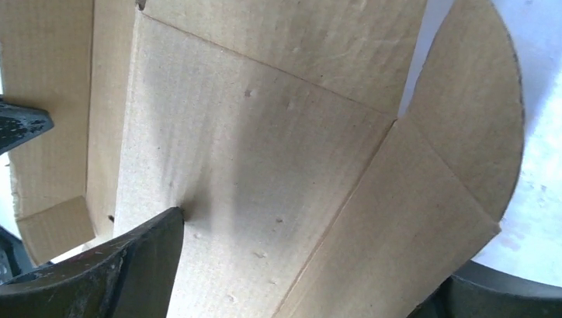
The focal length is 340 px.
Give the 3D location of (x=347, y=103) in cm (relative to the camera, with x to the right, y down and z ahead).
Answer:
(2.4, -2.0, 12.3)

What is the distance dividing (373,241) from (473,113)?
5.0 cm

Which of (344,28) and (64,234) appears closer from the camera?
(344,28)

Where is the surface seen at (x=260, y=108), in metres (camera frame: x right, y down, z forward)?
(-0.008, -0.019, 0.129)

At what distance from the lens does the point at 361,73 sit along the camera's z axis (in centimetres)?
11.8

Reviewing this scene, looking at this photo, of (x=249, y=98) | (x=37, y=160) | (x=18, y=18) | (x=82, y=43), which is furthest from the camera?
(x=37, y=160)

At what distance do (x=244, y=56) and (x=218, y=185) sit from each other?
0.185ft

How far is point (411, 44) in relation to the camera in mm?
114

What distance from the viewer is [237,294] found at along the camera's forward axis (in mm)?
173

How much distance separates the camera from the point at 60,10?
0.16 metres

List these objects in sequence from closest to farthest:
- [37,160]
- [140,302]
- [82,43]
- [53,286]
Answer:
1. [53,286]
2. [140,302]
3. [82,43]
4. [37,160]

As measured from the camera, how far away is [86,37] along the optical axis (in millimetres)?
174

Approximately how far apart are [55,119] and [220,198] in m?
0.12

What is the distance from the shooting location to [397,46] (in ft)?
0.37

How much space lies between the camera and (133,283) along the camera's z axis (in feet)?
0.31

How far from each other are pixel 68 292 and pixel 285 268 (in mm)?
106

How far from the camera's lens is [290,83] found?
124mm

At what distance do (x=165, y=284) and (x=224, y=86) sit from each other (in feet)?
0.25

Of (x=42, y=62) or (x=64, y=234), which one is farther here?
(x=64, y=234)

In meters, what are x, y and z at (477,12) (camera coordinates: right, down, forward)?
(0.060, -0.045, 0.103)

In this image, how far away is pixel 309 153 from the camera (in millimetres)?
132

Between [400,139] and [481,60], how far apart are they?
0.03m

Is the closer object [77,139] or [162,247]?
[162,247]
